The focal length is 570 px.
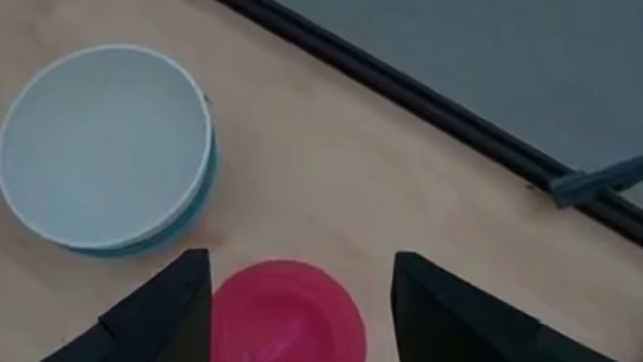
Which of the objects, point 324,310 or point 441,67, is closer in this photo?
point 324,310

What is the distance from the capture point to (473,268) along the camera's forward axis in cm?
48.1

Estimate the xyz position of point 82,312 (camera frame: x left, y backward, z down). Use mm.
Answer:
(194, -437, 107)

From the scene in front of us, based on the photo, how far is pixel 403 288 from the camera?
0.10m

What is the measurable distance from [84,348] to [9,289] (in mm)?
442

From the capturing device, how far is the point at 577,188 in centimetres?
48.4

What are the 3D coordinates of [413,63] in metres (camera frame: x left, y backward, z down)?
(-0.215, -1.402, -0.282)

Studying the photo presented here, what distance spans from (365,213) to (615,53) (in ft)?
4.03

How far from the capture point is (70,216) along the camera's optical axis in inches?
14.37

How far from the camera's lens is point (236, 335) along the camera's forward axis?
43.4cm

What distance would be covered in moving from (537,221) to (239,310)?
0.26 meters

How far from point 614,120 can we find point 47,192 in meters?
1.35

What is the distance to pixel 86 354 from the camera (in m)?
0.06

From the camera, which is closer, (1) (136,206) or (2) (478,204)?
(1) (136,206)

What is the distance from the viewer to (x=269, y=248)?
471 millimetres

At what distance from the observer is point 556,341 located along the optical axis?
74 mm

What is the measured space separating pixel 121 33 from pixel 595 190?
0.44 m

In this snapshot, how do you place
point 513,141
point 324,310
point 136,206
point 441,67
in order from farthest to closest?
1. point 441,67
2. point 513,141
3. point 324,310
4. point 136,206

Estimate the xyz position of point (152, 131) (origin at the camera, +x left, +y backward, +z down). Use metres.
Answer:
(0.120, -0.389, -0.035)

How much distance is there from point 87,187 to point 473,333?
13.98 inches

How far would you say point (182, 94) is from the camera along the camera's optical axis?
381 millimetres

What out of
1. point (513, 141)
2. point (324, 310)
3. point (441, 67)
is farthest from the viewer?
point (441, 67)
